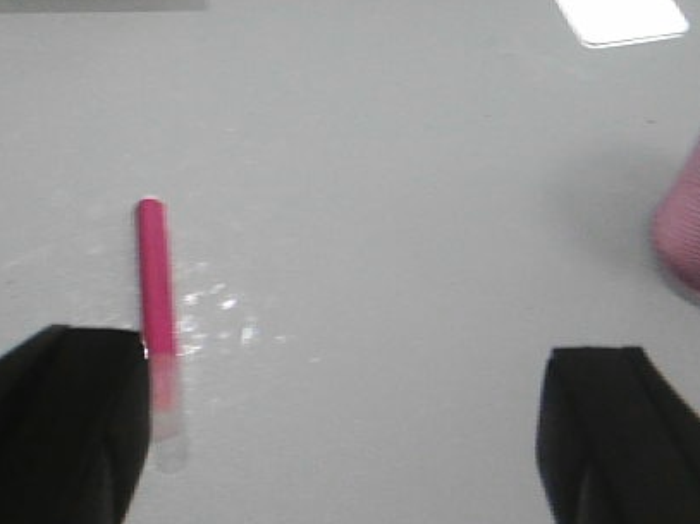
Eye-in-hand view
Am I right that the surface at (x=188, y=100) is closer to the camera than the surface at (x=334, y=325), or not? Return a boolean.
False

Which lies at the greater depth: the surface at (x=561, y=353) or the surface at (x=676, y=457)?
The surface at (x=561, y=353).

From this vantage point, how far off is the surface at (x=509, y=523) (cm)?
Approx. 36.4 cm.

Give me the direct distance from the surface at (x=561, y=353) to the surface at (x=143, y=90). Answer in cm.
Approx. 44.0 cm.

Which one is deeper in the image, the surface at (x=143, y=90) or the surface at (x=587, y=316)?
The surface at (x=143, y=90).

The surface at (x=509, y=523) and the surface at (x=587, y=316): distance (cm)?
Approx. 11.3 cm.

So how far is the surface at (x=334, y=325) from the surface at (x=676, y=457) (cm)?
Approx. 33.0 cm.

